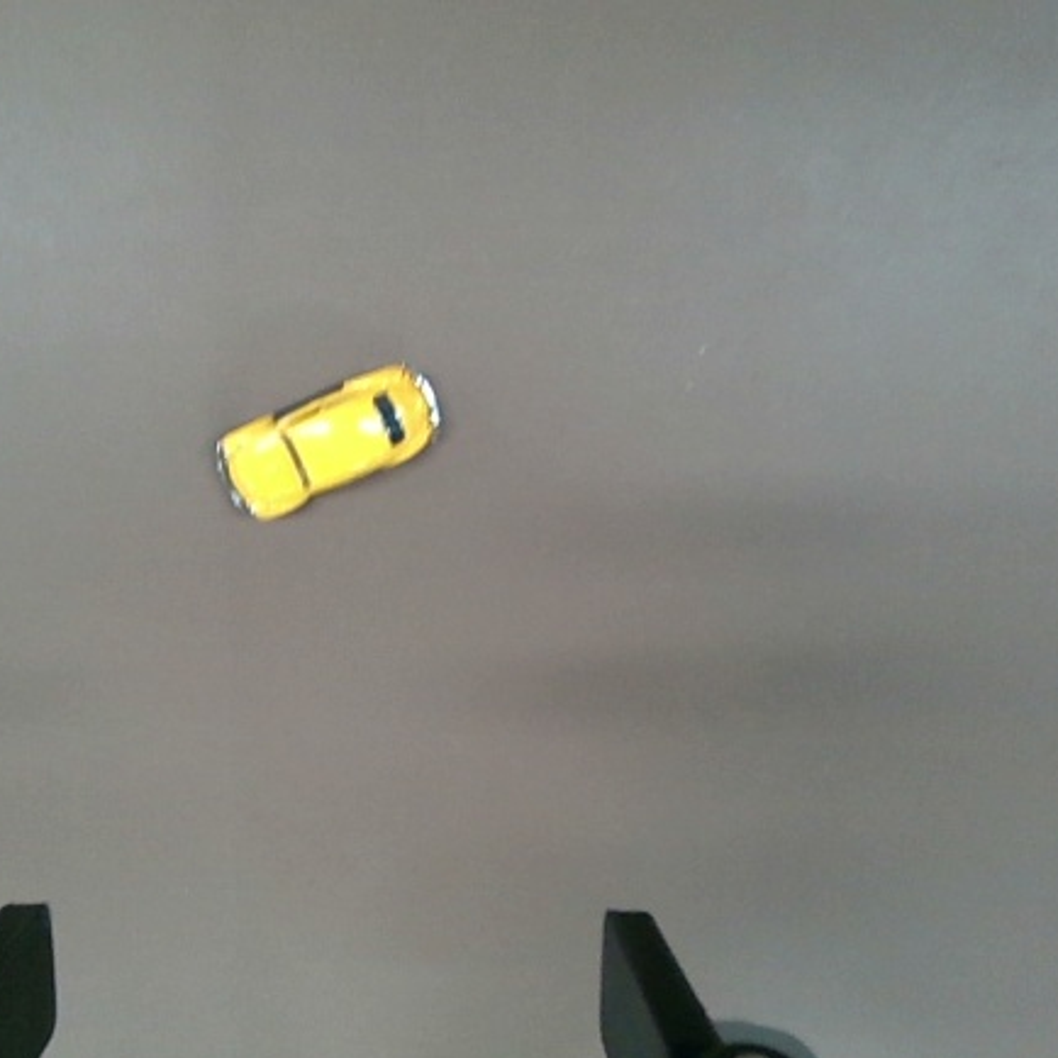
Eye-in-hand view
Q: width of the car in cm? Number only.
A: 4.7
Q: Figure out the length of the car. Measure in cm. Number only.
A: 11.4
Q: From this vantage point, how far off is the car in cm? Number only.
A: 45.5
